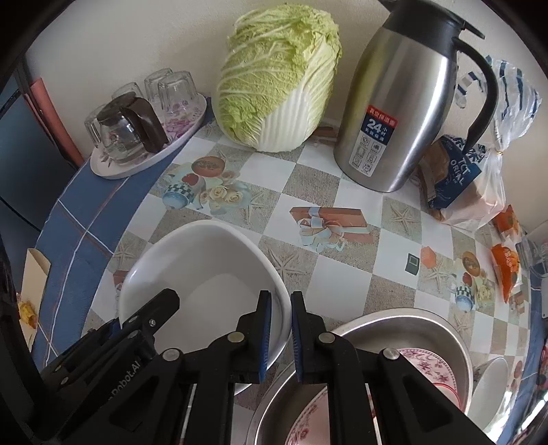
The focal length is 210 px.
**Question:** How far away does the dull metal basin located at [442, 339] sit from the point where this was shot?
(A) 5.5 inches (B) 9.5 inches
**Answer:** A

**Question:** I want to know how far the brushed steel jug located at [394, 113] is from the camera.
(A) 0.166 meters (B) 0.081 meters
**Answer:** A

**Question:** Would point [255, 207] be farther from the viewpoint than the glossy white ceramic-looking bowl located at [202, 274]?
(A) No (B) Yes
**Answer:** B

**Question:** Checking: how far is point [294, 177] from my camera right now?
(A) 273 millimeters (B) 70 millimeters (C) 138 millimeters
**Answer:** A

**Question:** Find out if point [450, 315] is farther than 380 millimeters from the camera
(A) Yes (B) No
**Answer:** B

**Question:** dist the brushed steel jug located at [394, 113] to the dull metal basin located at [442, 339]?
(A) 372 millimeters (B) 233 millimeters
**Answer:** B

